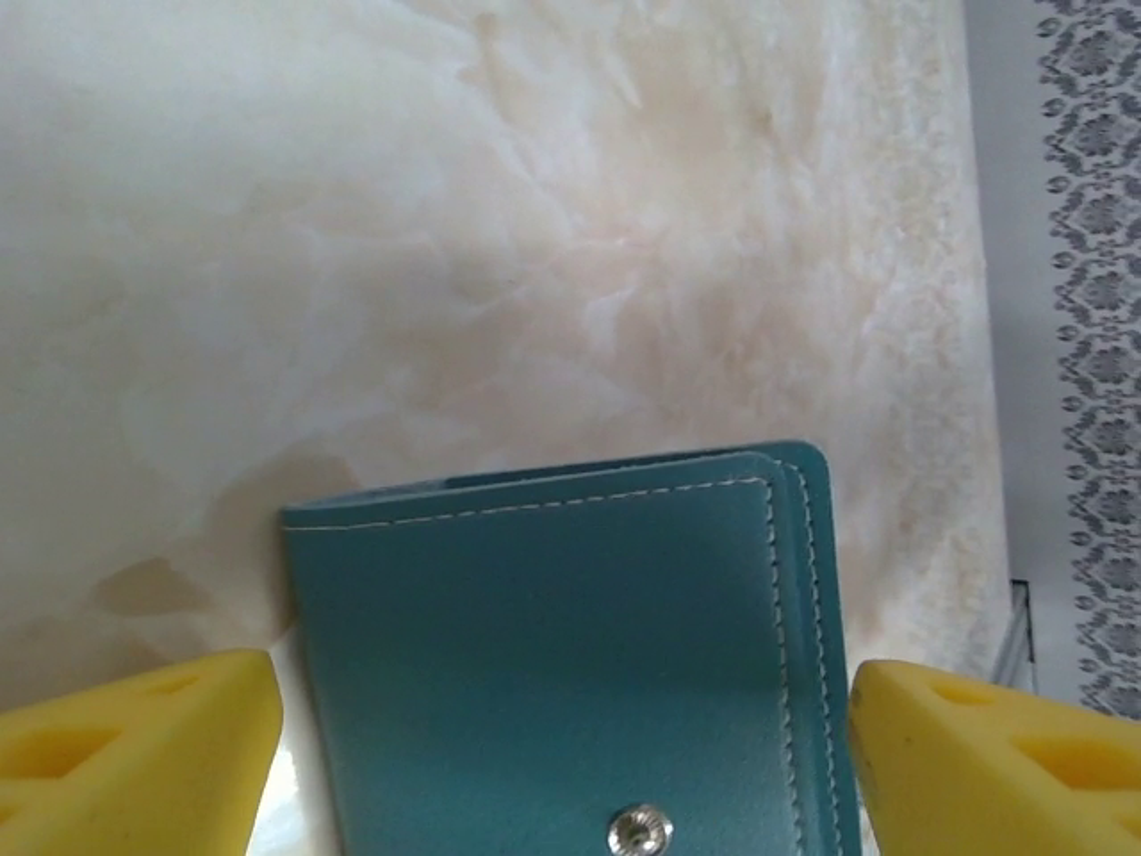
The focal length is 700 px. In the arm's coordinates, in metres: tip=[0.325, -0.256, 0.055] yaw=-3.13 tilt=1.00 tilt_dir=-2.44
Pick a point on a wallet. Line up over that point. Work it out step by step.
Wallet: pixel (567, 660)
Where the gripper would land: (538, 684)
Offset right in the picture ≈ 0.004 m
Offset up in the picture ≈ 0.003 m
Picture right, in the arm's axes = (cos(yaw), sin(yaw)) = (cos(-3.13), sin(-3.13)) = (-1.000, -0.012)
Picture up, in the arm's axes = (-sin(yaw), cos(yaw)) = (0.012, -1.000)
Move = offset right · picture right + offset up · picture up = 0.004 · (-1.000, -0.012) + 0.003 · (0.012, -1.000) = (-0.004, -0.003) m
New position = tip + move = (0.325, -0.256) + (-0.004, -0.003) = (0.321, -0.259) m
Length of the move = √((-0.004)² + (-0.003)²) = 0.005 m
Lined up before the move (within 0.02 m)? 0.005 < 0.02, so yes
